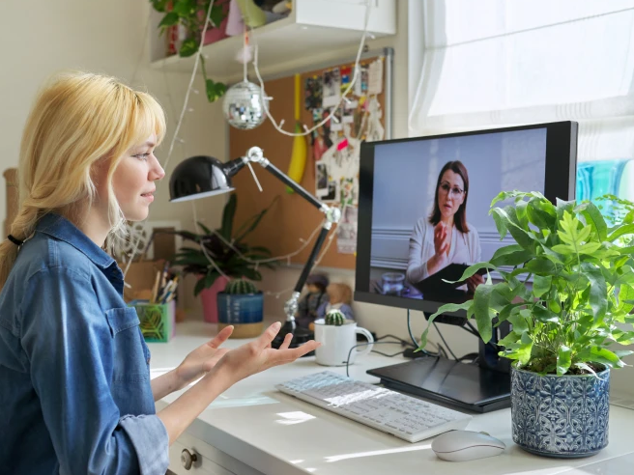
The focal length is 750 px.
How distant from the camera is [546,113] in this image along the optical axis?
1.54 meters

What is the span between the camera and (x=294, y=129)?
7.13 feet

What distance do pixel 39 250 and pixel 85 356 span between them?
0.16 meters

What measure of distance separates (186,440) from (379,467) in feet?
1.51

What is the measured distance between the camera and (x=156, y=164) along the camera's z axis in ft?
3.74

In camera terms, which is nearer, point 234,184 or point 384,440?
point 384,440

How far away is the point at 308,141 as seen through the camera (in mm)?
2108

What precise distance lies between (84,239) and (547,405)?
66cm

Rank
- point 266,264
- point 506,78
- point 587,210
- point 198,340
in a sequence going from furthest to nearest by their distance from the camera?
point 266,264 → point 198,340 → point 506,78 → point 587,210

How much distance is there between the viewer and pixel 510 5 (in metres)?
1.62

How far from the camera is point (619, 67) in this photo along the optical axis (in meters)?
1.42

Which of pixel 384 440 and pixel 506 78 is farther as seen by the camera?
pixel 506 78

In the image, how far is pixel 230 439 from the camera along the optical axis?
116 cm

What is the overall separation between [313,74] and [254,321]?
0.70 metres

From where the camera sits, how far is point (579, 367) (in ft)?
3.43

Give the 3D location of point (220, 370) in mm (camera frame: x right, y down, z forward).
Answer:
(-138, 191, 1072)

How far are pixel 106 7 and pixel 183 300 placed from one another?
3.14 ft

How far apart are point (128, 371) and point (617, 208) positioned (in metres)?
0.93

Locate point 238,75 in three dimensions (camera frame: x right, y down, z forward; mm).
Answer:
(-256, -525, 2447)

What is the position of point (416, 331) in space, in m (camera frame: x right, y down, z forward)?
(0.24, 0.23, 1.84)

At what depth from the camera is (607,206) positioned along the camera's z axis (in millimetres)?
1454

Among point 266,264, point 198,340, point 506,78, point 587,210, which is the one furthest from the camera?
point 266,264

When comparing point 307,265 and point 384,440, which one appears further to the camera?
point 307,265
